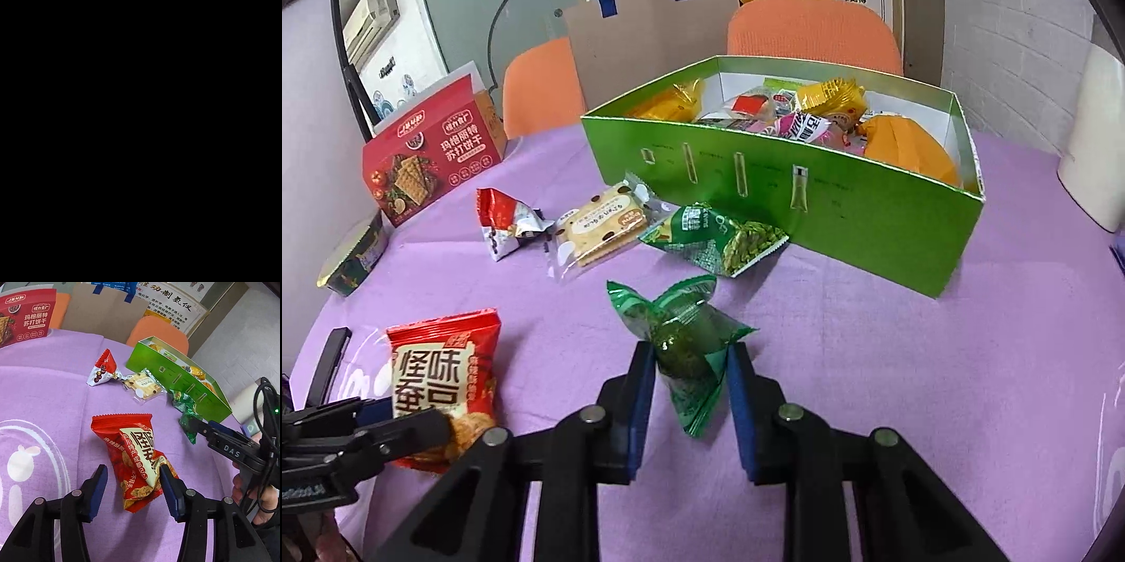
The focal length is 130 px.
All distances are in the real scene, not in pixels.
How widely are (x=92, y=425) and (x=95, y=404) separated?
2.86 inches

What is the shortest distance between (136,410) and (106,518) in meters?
0.155

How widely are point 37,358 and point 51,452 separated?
0.195 metres

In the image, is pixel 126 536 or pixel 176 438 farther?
pixel 176 438

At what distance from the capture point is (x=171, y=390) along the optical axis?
0.930 ft

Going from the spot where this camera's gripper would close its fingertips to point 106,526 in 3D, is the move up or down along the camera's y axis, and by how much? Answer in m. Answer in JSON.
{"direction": "down", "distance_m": 0.049}

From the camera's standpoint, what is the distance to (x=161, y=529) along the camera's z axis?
0.109 meters

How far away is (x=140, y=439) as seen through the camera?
0.377 feet

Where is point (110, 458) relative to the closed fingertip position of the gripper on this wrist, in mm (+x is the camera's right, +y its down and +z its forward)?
(-24, -9, 4)

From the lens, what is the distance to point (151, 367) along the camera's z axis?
0.267 m

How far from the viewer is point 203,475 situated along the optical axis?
7.49 inches

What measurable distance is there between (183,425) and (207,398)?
0.354 feet

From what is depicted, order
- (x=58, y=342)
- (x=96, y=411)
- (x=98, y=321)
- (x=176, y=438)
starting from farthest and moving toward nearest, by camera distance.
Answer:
(x=98, y=321), (x=58, y=342), (x=176, y=438), (x=96, y=411)

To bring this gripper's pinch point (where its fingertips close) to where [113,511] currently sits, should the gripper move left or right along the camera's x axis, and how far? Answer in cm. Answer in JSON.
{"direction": "left", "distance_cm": 1.8}

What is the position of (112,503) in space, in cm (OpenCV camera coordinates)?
(-2.6, 7.8, 10.9)

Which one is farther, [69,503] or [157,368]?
[157,368]

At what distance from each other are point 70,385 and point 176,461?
191 millimetres

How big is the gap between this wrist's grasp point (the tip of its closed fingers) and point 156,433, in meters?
0.080

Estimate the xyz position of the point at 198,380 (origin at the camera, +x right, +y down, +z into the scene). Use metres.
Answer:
(0.124, -0.090, 0.255)

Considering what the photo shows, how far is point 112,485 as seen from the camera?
0.120 meters

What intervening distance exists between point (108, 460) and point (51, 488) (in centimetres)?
6.7

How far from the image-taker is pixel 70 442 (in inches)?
4.90

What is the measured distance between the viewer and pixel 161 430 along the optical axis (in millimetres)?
204

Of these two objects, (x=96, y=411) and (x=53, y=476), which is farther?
(x=96, y=411)

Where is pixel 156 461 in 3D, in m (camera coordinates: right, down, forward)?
(0.015, 0.034, 0.112)

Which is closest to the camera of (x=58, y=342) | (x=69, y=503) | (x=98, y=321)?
(x=69, y=503)

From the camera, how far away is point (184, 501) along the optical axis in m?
0.067
